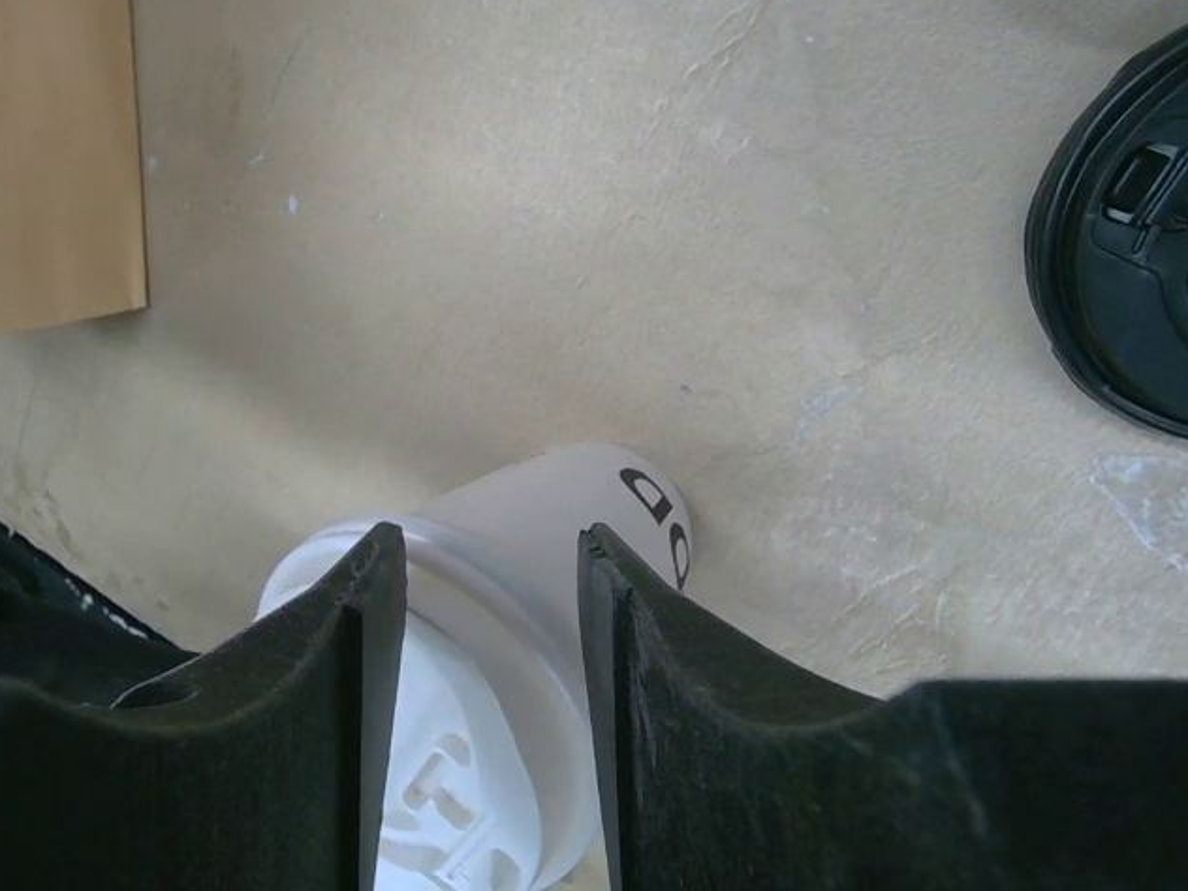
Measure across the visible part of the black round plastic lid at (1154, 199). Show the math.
Actual size: about 7.6 cm
Edges: (1154, 47), (1154, 425)
Apparent size = 425 - 47 = 378 px
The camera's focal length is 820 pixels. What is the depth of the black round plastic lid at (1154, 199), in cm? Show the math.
Depth = focal length * actual size / apparent size = 820 * 7.6 / 378 = 16.5 cm
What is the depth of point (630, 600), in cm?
10.2
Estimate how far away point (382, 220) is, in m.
0.272
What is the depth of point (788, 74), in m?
0.202
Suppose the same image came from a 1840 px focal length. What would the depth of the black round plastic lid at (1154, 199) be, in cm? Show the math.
Depth = focal length * actual size / apparent size = 1840 * 7.6 / 378 = 37.0 cm
